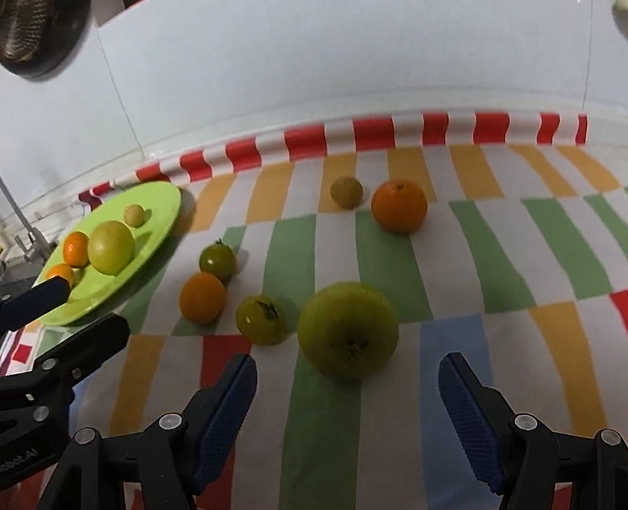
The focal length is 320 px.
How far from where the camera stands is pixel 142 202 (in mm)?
360

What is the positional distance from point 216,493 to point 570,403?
0.192 meters

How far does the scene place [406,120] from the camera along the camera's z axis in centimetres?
31.1

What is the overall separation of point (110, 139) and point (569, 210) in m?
0.546

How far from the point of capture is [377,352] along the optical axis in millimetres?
141

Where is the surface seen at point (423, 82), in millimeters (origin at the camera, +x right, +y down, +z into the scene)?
(115, -192, 303)

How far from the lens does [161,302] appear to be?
237mm

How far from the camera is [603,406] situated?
0.104 m

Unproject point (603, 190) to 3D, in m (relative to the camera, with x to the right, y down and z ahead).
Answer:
(0.282, -0.069, 0.216)

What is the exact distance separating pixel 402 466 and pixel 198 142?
15.44 inches

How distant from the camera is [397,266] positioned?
21.3 centimetres

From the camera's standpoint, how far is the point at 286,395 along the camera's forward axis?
0.162 meters

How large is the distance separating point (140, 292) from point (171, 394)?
11.2 cm

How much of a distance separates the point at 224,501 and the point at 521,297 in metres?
0.209

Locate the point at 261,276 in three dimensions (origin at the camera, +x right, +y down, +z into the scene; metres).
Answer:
(-0.039, 0.016, 0.233)

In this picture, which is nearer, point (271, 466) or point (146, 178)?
point (271, 466)

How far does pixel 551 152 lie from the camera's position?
0.285 meters

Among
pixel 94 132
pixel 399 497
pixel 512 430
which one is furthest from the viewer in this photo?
pixel 94 132

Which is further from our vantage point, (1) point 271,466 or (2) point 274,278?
(2) point 274,278

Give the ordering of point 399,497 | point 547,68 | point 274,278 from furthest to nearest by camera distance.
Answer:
1. point 547,68
2. point 274,278
3. point 399,497

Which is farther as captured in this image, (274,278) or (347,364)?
(274,278)

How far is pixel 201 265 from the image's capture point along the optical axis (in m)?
0.231

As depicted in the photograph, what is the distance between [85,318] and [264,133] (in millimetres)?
267
